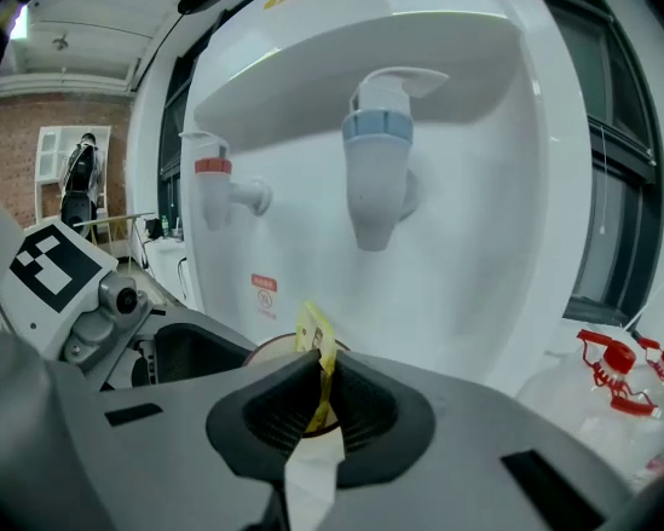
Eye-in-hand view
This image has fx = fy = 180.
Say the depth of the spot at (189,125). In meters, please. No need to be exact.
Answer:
0.12 meters
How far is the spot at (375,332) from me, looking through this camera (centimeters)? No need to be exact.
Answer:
13 centimeters
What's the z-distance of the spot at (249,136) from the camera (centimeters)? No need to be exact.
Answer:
13 centimeters
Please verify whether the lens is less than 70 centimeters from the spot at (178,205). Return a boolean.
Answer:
false
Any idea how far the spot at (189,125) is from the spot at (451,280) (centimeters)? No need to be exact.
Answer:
26 centimeters
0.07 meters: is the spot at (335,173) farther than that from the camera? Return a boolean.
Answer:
true
